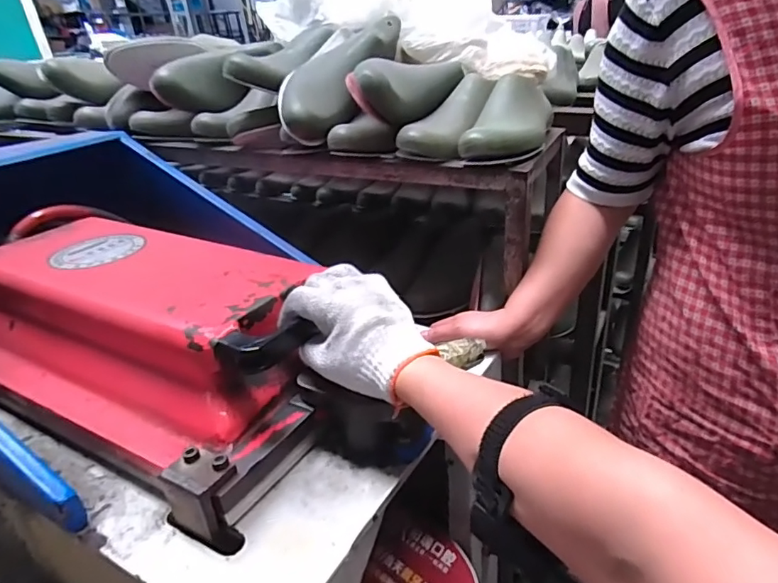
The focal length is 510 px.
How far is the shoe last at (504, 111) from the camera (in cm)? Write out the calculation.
Edges: (460, 137), (545, 137)
Real span ≈ 11.2 cm
Span in the image = 545 − 460 = 85 px
Distance = focal length × real span ÷ span in the image = 510 × 11.2 ÷ 85 = 67.2 cm
